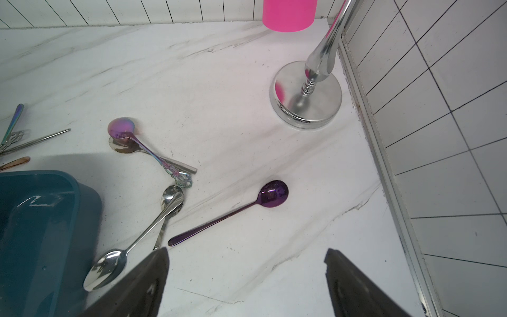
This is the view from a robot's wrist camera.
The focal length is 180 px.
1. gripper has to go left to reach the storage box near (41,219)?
yes
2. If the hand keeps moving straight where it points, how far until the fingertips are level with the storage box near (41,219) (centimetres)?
approx. 14.8 cm
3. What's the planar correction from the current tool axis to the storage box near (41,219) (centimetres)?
33.1 cm to the left, 12.1 cm down
